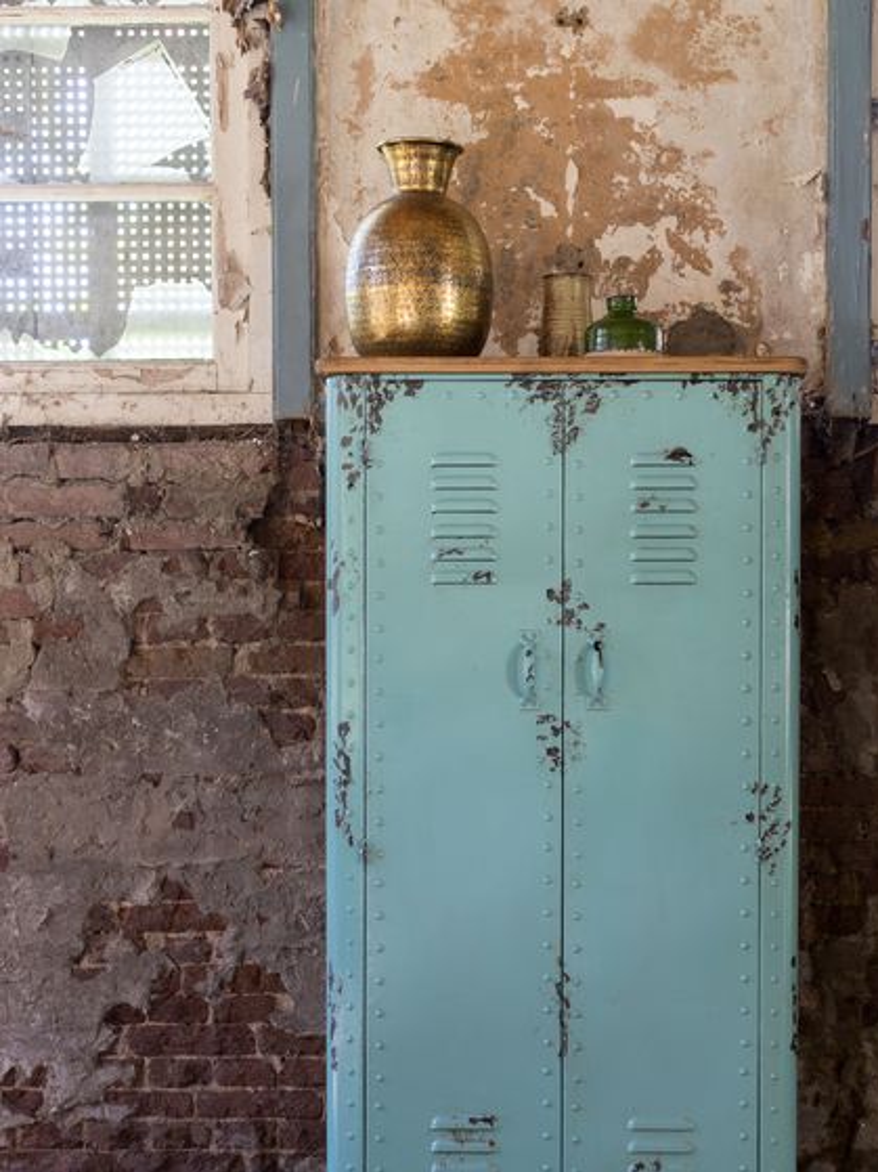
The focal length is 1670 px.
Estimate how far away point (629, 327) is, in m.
3.449
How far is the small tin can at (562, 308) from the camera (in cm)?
354.1
